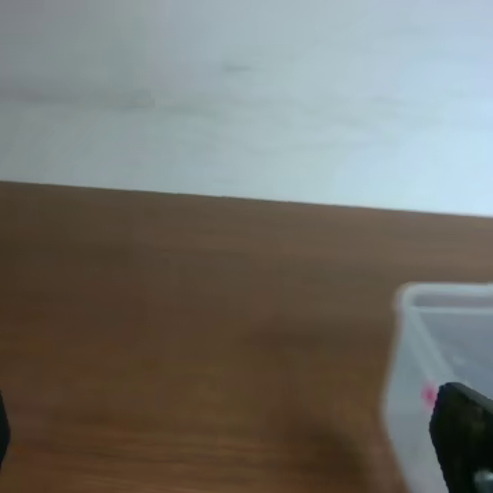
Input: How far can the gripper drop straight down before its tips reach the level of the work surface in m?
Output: 0.17 m
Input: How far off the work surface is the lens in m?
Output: 0.25 m
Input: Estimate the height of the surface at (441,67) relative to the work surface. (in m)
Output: 0.19 m
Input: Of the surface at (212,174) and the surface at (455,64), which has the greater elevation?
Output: The surface at (455,64)
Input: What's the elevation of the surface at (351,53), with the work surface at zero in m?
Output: 0.20 m
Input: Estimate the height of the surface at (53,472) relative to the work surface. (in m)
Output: 0.00 m
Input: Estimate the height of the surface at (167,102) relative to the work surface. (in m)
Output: 0.12 m
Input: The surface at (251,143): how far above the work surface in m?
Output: 0.08 m
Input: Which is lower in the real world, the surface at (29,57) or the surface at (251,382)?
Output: The surface at (251,382)
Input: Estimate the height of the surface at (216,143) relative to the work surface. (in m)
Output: 0.07 m
